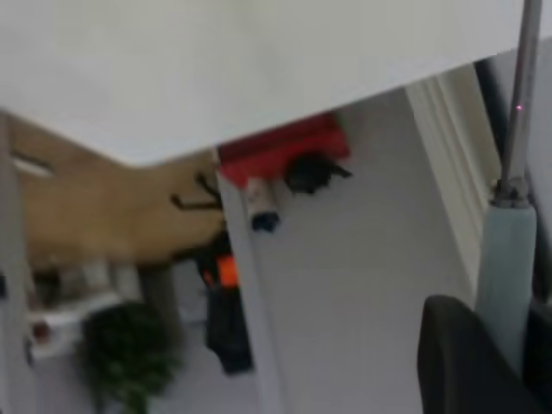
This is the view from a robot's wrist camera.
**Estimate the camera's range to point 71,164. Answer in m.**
2.417 meters.

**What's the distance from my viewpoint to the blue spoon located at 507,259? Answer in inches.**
That's 3.9 inches.

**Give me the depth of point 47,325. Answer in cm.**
About 249.0 centimeters.

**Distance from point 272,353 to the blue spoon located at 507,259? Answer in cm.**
Around 157.1 centimeters, point to point.

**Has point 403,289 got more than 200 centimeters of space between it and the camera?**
No.

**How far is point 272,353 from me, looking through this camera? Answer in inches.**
About 63.5 inches from the camera.

